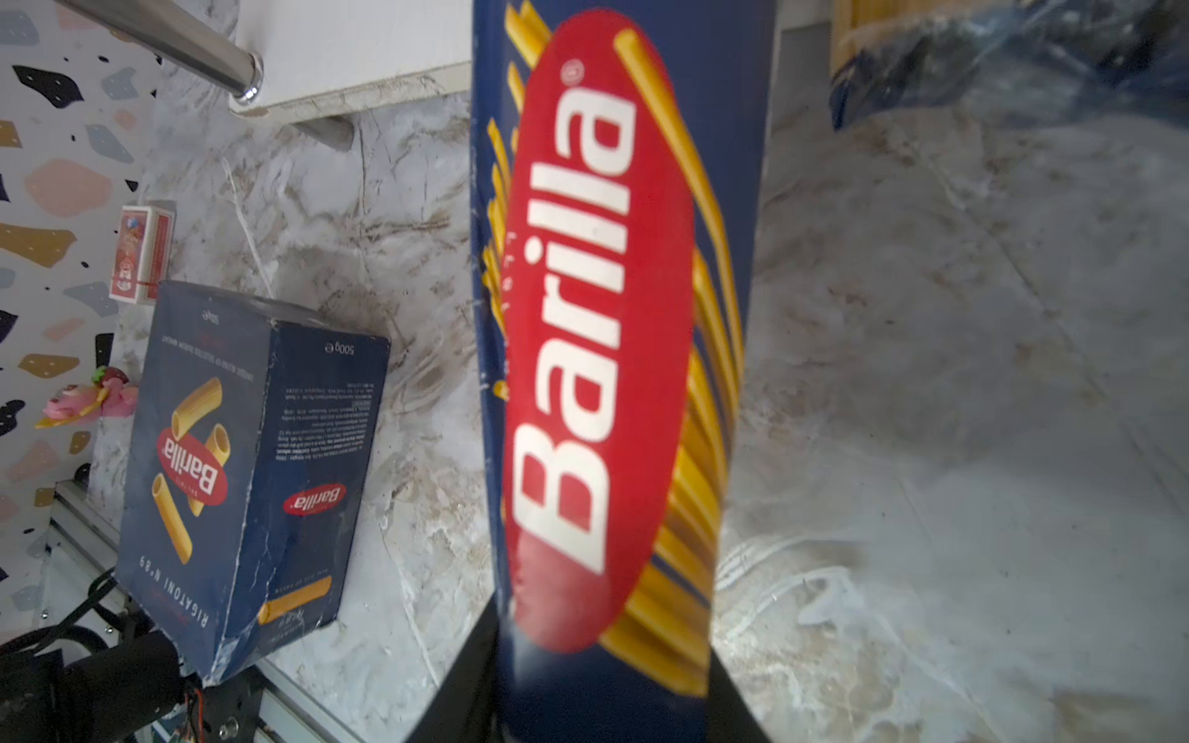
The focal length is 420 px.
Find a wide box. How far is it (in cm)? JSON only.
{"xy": [262, 385], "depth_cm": 22.6}
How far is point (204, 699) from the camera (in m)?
0.33
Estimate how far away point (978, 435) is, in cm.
16.3
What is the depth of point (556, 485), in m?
0.06
